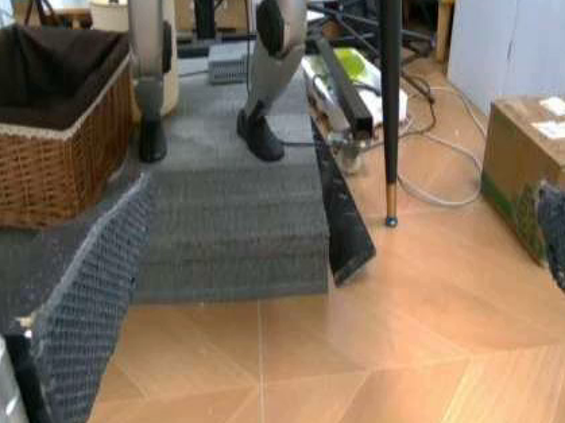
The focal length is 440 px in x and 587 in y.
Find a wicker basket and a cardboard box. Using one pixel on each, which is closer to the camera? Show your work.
Wicker basket: pixel (18, 135), depth ≈ 85.9 cm
Cardboard box: pixel (552, 169), depth ≈ 95.5 cm
Comparison: 85.9 < 95.5
Closer: wicker basket
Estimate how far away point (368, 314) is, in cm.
92.5
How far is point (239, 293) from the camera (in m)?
0.967
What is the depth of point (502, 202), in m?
1.150
